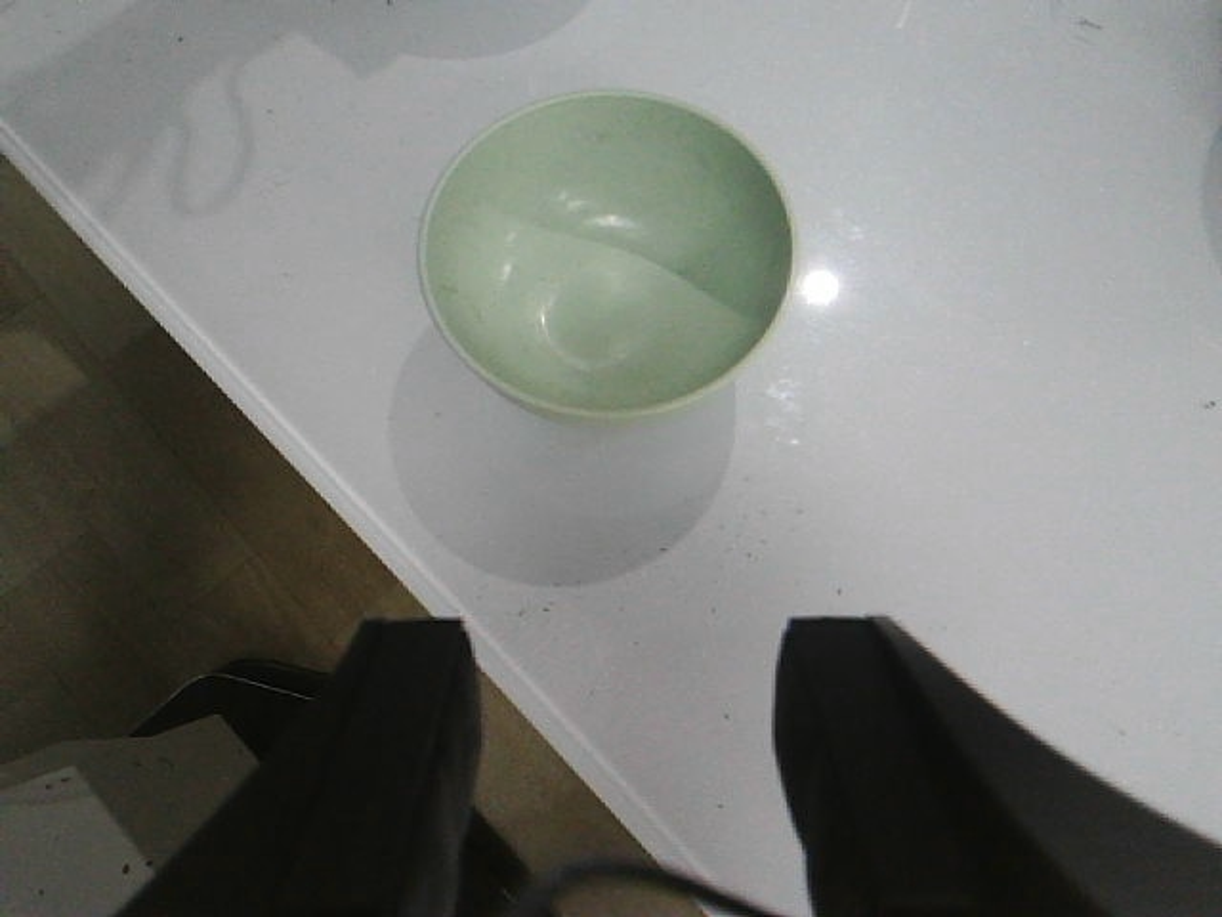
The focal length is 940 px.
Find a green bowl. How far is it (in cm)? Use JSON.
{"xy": [608, 239], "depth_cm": 38.0}
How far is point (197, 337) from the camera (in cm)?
38.9
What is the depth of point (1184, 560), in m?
0.36
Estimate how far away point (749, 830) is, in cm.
32.1
